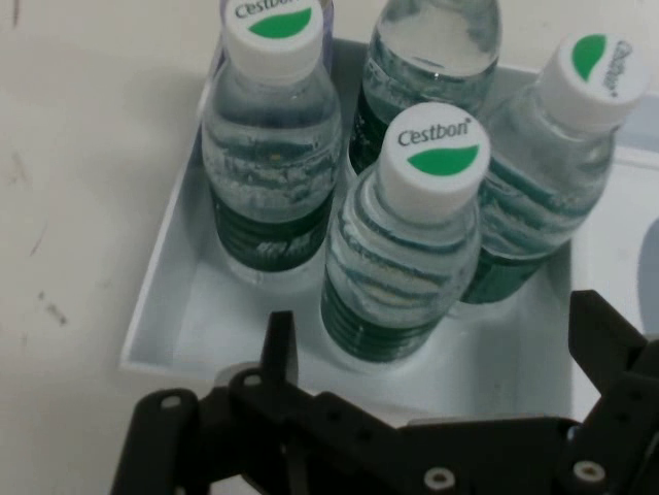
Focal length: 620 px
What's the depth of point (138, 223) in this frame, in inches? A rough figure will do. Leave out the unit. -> 15
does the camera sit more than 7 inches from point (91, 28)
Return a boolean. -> true
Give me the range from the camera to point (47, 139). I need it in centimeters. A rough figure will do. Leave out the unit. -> 40
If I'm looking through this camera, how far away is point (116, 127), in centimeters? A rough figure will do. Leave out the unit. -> 41
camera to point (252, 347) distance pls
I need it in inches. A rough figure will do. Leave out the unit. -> 14
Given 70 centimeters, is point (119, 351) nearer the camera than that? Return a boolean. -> true
